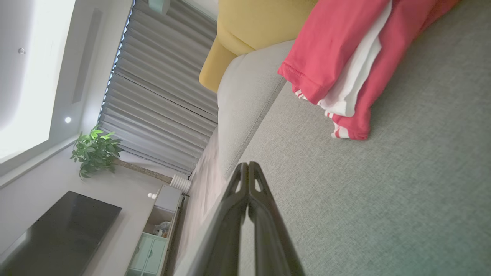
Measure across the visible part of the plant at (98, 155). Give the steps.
True size ≈ 62.8 cm
Opposite edges: (87, 133), (106, 169)
Size in the image = √((106 − 87)² + (169 − 133)²) = 41 px
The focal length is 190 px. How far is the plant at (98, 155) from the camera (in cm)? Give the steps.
Depth = focal length × true size ÷ size in the image = 190 × 62.8 ÷ 41 = 291.0 cm
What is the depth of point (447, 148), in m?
0.111
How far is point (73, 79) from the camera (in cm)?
270.2
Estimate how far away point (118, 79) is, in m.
3.187
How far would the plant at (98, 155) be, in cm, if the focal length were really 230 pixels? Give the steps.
Depth = focal length × true size ÷ size in the image = 230 × 62.8 ÷ 41 = 352.3 cm
